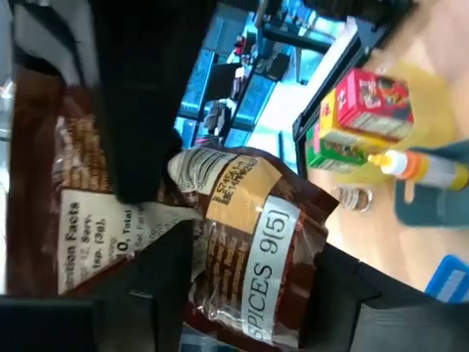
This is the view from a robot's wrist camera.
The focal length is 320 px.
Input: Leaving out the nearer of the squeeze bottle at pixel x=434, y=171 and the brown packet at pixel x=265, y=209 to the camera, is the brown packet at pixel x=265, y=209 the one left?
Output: No.
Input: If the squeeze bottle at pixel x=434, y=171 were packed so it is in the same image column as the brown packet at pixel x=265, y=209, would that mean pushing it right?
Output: No.
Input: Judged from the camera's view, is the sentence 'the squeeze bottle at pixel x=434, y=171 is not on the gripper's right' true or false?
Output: False.
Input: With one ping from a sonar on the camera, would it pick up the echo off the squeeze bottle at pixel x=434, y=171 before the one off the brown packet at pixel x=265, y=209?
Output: No.
